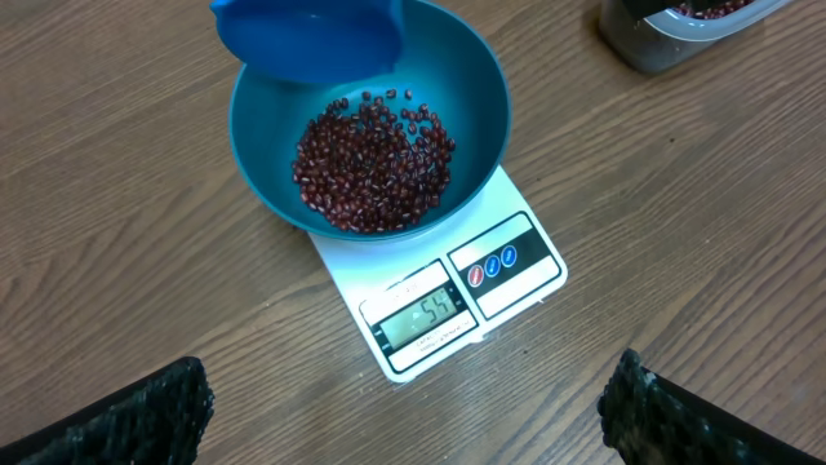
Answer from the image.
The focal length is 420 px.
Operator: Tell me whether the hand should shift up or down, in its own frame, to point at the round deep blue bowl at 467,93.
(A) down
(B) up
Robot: B
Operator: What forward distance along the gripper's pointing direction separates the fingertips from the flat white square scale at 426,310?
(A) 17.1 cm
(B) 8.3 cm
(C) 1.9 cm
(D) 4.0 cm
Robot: A
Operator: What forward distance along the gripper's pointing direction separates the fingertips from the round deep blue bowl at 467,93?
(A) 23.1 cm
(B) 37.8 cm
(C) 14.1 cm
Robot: A
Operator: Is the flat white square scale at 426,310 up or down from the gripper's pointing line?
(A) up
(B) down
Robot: B
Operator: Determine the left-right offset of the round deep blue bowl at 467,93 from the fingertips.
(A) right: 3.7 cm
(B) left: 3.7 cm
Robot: A
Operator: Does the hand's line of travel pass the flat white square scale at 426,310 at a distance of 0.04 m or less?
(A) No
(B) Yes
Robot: A
